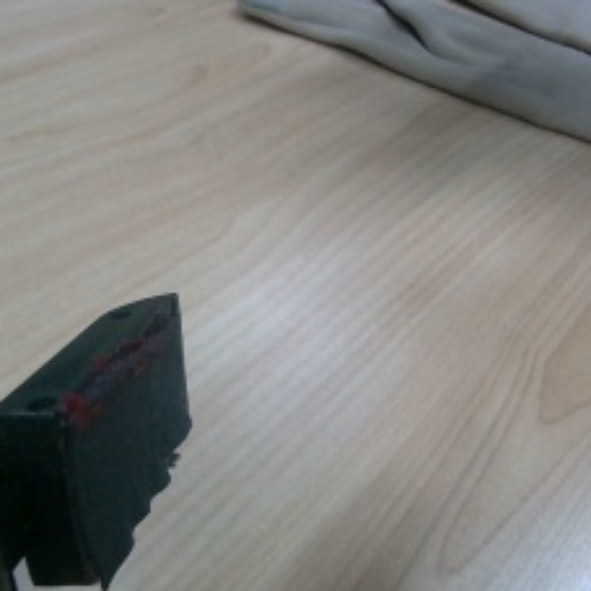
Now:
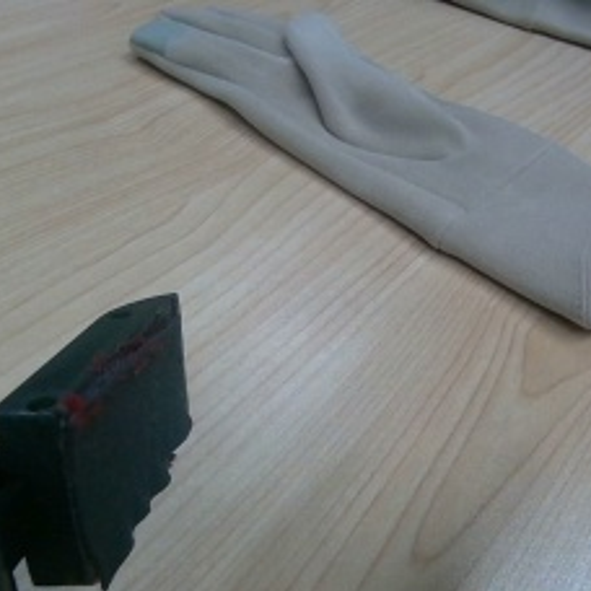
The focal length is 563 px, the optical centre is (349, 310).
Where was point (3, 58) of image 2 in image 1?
[58, 66]
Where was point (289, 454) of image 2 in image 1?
[329, 470]
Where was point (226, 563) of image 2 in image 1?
[276, 567]
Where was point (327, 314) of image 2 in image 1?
[364, 337]
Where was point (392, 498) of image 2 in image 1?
[421, 514]
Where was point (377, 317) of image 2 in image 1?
[409, 341]
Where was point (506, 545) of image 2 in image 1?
[520, 561]
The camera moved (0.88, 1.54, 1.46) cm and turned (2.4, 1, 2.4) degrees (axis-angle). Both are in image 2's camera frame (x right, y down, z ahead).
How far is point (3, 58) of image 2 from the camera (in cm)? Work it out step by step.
Match in image 1: (58, 66)
Lens distortion: small
Without the rotation = (58, 66) rotated by (-2.4, -1, -2.4) degrees = (41, 104)
Shift in y = 104 - 58 = 46 px
Pixels from centre = 104 - 310 = -206 px
Depth = (focal length * move down - pixels from centre * move ahead) / shift = (563 * 1.54 - (-206) * 1.46) / 46 = (867.02 - (-300.76)) / 46 = 1167.78 / 46 = 25.4 cm
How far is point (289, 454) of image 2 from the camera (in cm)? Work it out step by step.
Match in image 1: (329, 470)
Lens distortion: small
Without the rotation = (329, 470) rotated by (-2.4, -1, -2.4) degrees = (326, 497)
Shift in y = 497 - 454 = 43 px
Pixels from centre = 497 - 310 = 187 px
Depth = (focal length * move down - pixels from centre * move ahead) / shift = (563 * 1.54 - 187 * 1.46) / 43 = (867.02 - 273.02) / 43 = 594 / 43 = 13.8 cm
